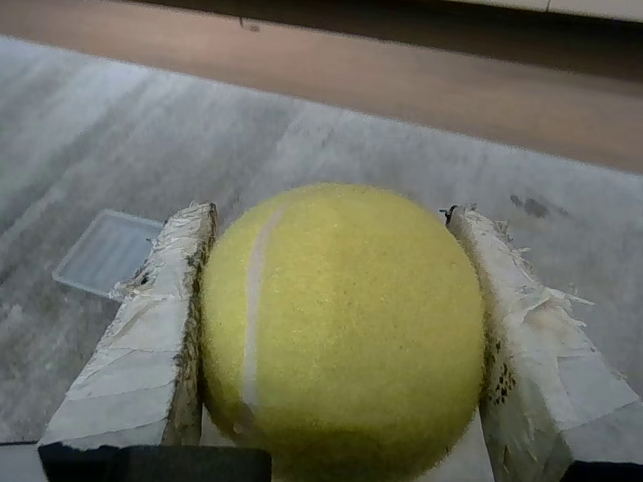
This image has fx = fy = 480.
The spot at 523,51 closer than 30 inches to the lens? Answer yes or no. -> no
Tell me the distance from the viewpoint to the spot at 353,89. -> 46.8 inches
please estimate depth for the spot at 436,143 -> 41.2 inches
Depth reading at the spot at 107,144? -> 44.4 inches
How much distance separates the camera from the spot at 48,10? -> 62.9 inches
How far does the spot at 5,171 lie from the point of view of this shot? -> 43.1 inches
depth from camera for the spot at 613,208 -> 35.8 inches
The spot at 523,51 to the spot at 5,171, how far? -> 51.6 inches
